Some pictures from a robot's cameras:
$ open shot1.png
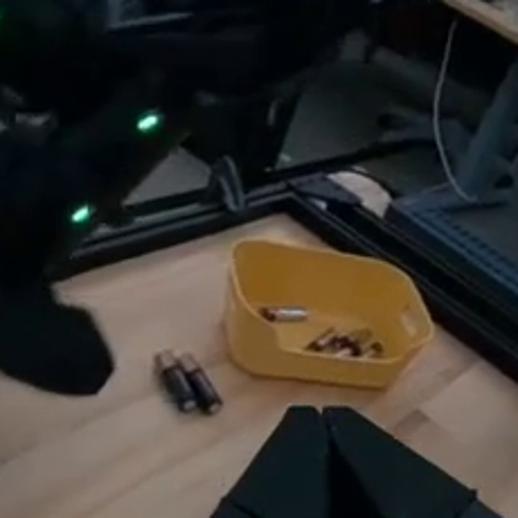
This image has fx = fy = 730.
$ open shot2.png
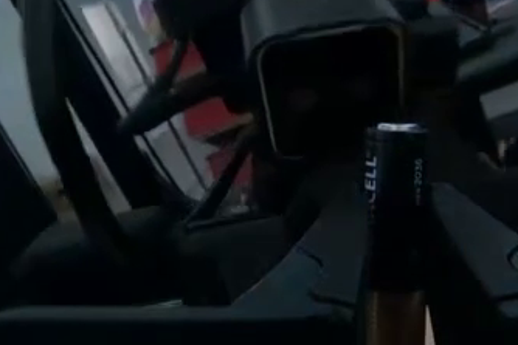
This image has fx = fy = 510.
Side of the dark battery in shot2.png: right.
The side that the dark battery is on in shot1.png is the left.
